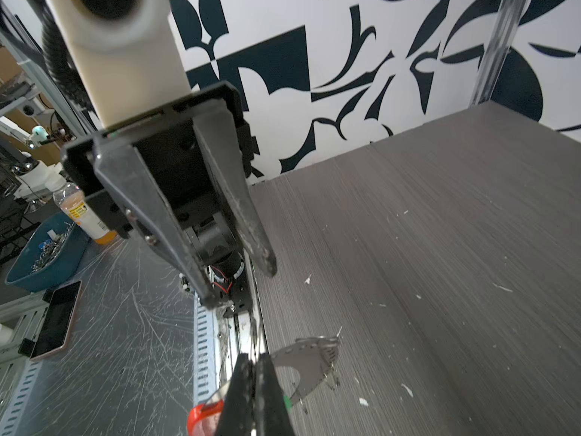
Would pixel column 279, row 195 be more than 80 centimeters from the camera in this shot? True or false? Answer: False.
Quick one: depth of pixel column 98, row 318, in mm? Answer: 485 millimeters.
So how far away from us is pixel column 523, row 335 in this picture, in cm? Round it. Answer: 39 centimeters, roughly.
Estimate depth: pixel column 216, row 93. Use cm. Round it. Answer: That's 15 centimeters.
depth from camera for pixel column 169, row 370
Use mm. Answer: Roughly 401 millimeters.
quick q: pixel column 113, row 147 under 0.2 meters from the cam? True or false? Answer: True.
